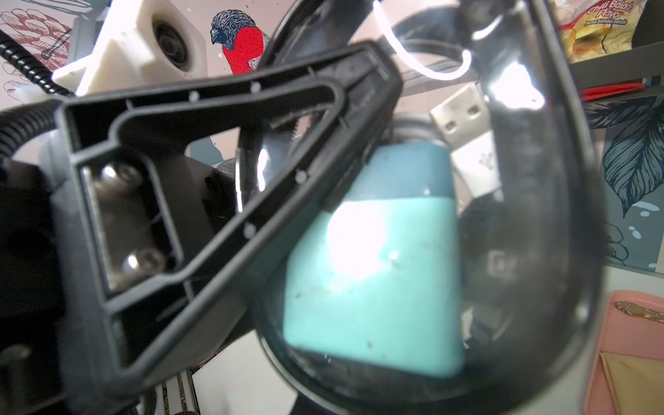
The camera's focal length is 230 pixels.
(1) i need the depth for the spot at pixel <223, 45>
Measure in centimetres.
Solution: Looks like 53.1 centimetres.
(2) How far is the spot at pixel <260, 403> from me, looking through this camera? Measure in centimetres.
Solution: The camera is 42.4 centimetres from the spot at pixel <260, 403>.
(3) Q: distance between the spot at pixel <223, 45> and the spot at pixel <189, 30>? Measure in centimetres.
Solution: Looks like 52.0 centimetres.
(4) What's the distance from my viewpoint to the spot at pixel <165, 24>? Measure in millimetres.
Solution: I'd estimate 102 millimetres.
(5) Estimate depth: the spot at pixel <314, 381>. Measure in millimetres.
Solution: Close to 56 millimetres.
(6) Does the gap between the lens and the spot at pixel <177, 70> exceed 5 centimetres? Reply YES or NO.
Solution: YES.
